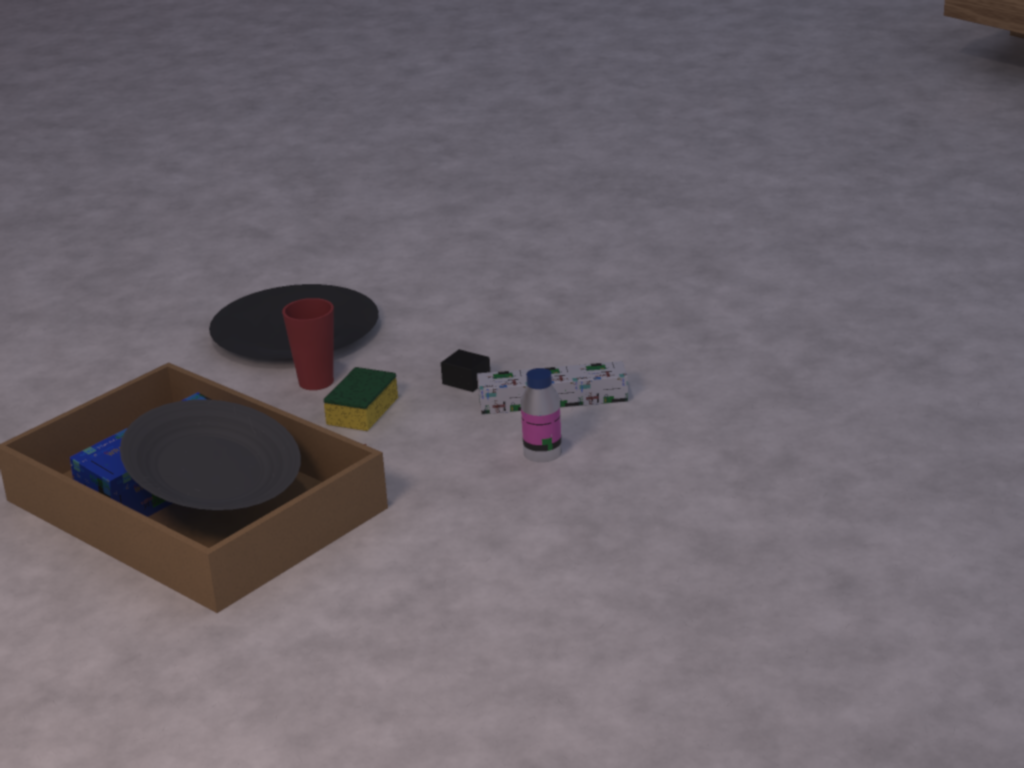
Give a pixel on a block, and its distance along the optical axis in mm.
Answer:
[464,369], 2311 mm

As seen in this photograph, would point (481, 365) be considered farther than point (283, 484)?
Yes

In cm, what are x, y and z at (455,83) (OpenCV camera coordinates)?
(-10.7, -56.8, 340.9)

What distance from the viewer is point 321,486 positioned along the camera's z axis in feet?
6.525

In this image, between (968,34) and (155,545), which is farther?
(968,34)

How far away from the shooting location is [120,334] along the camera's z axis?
2.523 meters

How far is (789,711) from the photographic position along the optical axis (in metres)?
1.724

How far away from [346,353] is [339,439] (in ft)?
1.224

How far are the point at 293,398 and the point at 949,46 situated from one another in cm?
172.4

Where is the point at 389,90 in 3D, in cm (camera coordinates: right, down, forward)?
(-23.1, -55.2, 339.2)

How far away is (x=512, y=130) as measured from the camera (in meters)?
3.169

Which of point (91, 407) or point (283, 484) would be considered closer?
point (283, 484)

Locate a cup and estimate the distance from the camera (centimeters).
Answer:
(311, 341), 230.7 centimeters

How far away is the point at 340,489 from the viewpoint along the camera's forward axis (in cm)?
201.1

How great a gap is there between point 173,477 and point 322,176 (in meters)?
1.093

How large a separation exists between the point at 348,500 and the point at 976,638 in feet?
2.286

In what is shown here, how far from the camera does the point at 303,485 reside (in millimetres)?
2132

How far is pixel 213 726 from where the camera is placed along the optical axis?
1.747 metres

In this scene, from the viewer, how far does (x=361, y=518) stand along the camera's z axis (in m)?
2.052
